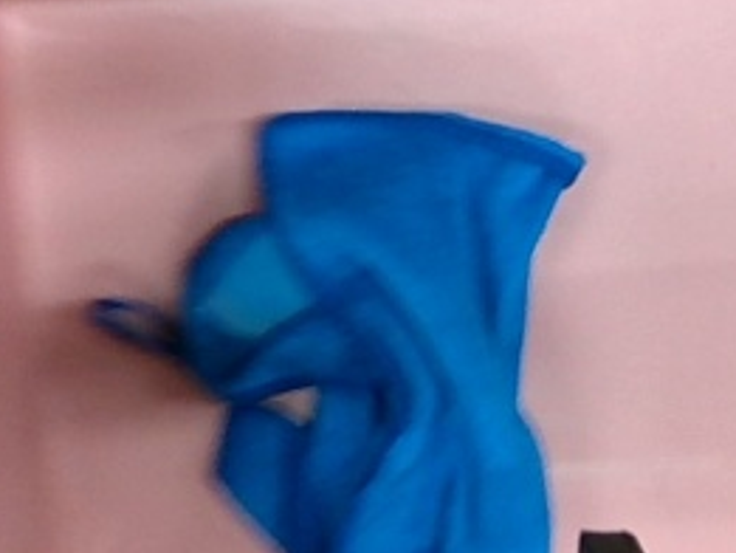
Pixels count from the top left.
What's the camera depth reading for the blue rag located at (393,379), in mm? 331
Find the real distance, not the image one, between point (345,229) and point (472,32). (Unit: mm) 74
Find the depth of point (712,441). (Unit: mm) 383
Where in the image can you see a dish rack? Can't see any dish rack.
